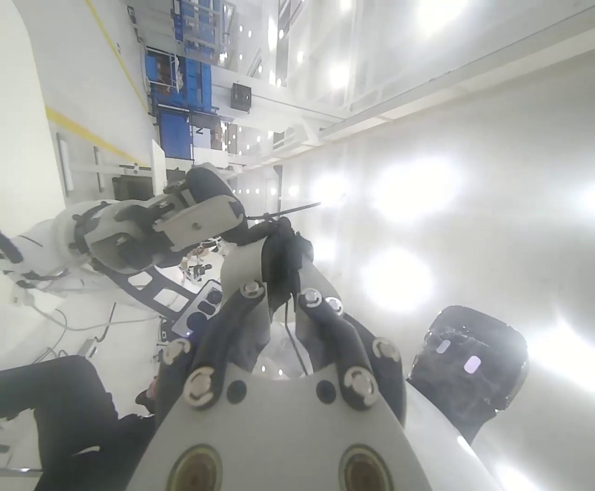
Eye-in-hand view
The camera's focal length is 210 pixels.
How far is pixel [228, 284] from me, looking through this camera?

It's 12.1 centimeters away.

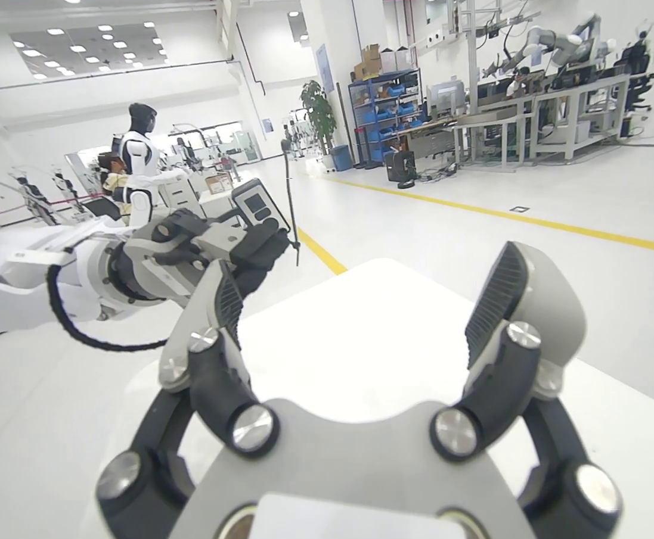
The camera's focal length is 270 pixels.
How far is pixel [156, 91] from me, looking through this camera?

It's 581.0 centimeters away.

